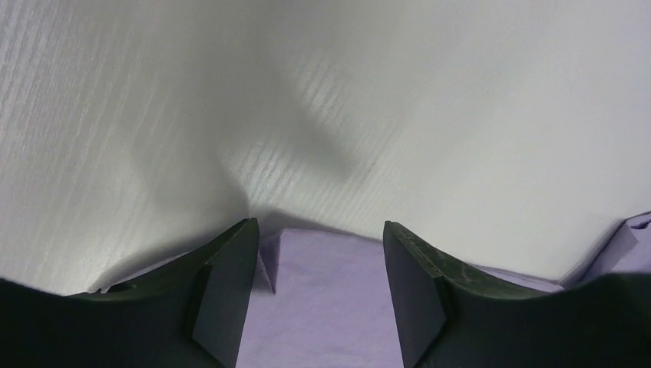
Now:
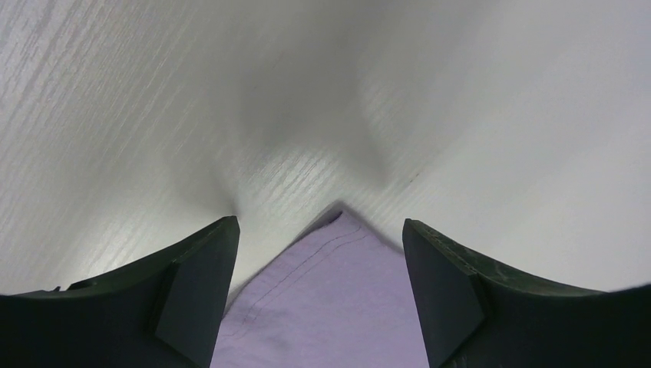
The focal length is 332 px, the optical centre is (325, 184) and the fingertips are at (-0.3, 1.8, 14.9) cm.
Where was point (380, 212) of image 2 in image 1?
[346, 207]
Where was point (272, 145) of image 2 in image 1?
[232, 147]
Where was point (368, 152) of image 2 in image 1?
[322, 151]
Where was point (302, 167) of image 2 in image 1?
[263, 168]
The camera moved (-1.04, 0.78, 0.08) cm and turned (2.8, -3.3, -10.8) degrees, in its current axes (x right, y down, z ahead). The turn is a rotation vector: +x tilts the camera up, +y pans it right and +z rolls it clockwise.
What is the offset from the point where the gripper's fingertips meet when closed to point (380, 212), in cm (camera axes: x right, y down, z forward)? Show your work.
In image 1: (346, 207)
Lens distortion: small
With the camera's turn undone = (346, 207) rotated by (-2.8, 3.3, 10.8) degrees = (359, 229)
Parallax in x = 359 - 380 = -21 px
Pixels from centre = 359 - 325 = 34 px
Depth = (focal length * move right - pixels from centre * move ahead) / parallax = (332 * (-1.04) - 34 * 0.08) / (-21) = (-345.28 - 2.72) / (-21) = -348 / (-21) = 16.6 cm
Right of the camera = (x - centre x) * depth / focal length = (380 - 325) * 16.6 / 332 = 2.8 cm
Down from the camera = (y - centre y) * depth / focal length = (212 - 184) * 16.6 / 332 = 1.4 cm
From the fingertips = (right, down, depth) - fingertips = (2.8, 1.4, 16.6) - (-0.3, 1.8, 14.9) = (3.1, -0.4, 1.7) cm
Between the fingers? maybe
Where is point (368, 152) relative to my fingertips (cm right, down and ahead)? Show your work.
In image 1: (322, 151)
Lens distortion: small
With the camera's turn undone = (322, 151) rotated by (-2.8, 3.3, 10.8) degrees = (346, 169)
Parallax in x = 346 - 368 = -22 px
Pixels from centre = 346 - 325 = 21 px
Depth = (focal length * move right - pixels from centre * move ahead) / parallax = (332 * (-1.04) - 21 * 0.08) / (-22) = (-345.28 - 1.68) / (-22) = -346.96 / (-22) = 15.8 cm
Right of the camera = (x - centre x) * depth / focal length = (368 - 325) * 15.8 / 332 = 2.0 cm
Down from the camera = (y - centre y) * depth / focal length = (152 - 184) * 15.8 / 332 = -1.5 cm
From the fingertips = (right, down, depth) - fingertips = (2.0, -1.5, 15.8) - (-0.3, 1.8, 14.9) = (2.3, -3.3, 0.9) cm
Between the fingers? no
